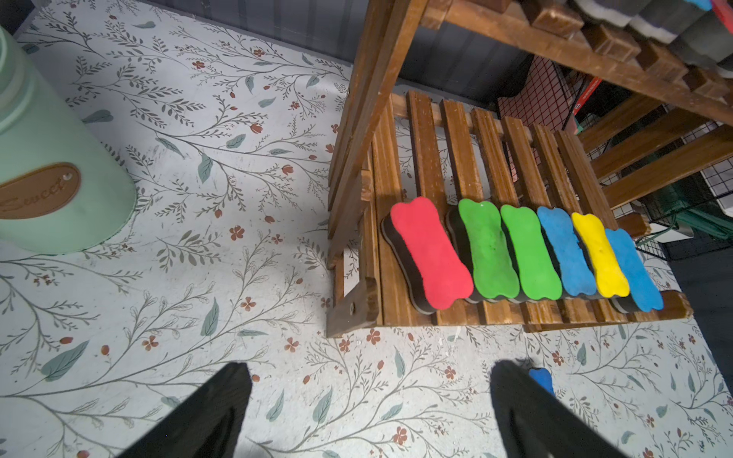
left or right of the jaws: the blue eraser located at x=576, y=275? Right.
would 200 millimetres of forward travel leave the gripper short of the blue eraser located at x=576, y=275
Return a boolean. False
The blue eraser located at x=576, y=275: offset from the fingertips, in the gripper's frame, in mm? 159 millimetres to the right; 29 millimetres down; 96 millimetres forward.
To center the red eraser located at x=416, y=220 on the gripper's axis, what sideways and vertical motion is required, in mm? 33 millimetres to the right; 16 millimetres up.
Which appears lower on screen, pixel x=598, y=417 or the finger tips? Pixel x=598, y=417.
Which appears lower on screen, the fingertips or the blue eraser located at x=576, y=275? The fingertips.
